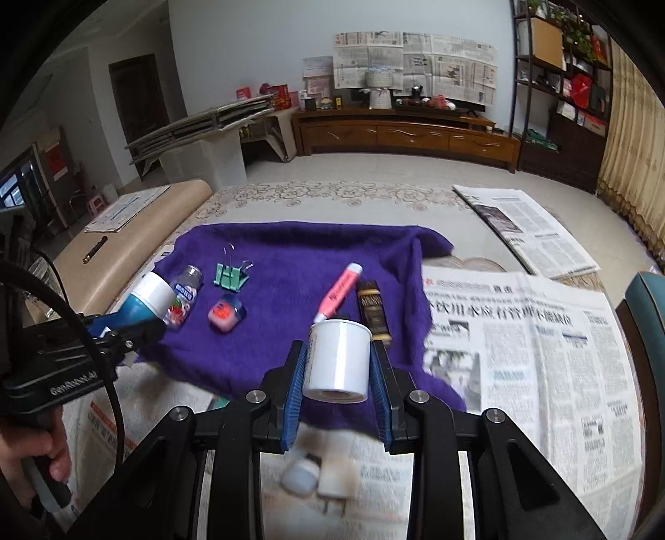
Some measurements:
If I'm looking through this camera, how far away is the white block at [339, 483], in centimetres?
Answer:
12.8
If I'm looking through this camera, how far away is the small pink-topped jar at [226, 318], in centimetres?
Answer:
24.0
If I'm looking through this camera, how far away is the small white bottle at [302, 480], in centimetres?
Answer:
13.1
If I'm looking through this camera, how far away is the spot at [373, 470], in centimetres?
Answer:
15.1
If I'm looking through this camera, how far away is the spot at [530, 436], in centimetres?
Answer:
14.1
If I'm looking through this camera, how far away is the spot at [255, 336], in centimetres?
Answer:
24.1
